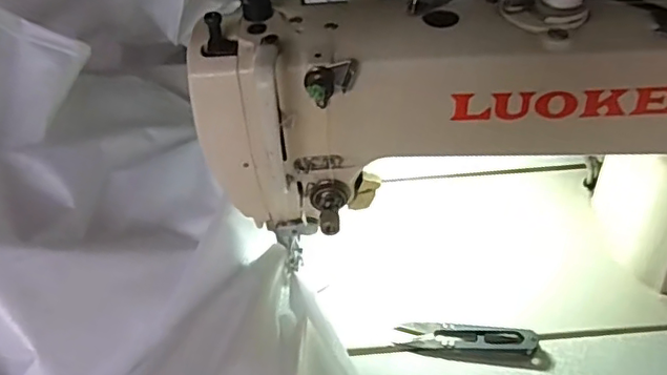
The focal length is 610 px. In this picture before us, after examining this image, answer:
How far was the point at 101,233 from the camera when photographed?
19.32 inches

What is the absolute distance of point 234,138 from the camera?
0.367 metres

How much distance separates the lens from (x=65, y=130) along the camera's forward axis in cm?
53.3

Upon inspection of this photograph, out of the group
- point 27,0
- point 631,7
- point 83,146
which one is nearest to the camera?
point 631,7

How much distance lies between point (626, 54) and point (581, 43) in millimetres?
25

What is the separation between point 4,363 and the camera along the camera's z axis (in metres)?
0.417

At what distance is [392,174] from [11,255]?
0.328m

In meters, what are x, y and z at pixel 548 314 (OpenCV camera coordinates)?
(0.169, 0.100, 0.475)

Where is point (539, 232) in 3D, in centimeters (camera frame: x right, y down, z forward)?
(18.5, 4.1, 54.4)

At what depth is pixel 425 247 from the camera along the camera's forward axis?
545 millimetres

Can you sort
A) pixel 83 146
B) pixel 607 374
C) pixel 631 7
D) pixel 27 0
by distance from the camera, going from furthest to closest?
pixel 27 0, pixel 83 146, pixel 607 374, pixel 631 7

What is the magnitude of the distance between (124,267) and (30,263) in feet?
0.203

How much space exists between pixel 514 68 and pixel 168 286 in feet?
0.971

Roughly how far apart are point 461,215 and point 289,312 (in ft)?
0.627

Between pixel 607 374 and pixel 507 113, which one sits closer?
pixel 507 113

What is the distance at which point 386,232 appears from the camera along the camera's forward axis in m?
0.551

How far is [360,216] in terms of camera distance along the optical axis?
21.88 inches

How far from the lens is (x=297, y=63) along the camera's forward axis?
0.341 metres

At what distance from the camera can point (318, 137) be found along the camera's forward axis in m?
0.366

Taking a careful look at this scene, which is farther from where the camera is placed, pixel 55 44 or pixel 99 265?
pixel 55 44

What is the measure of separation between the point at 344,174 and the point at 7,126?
28.2 centimetres

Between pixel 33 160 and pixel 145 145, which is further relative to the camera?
pixel 145 145

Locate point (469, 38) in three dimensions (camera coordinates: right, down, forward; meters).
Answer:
(0.076, -0.084, 0.342)
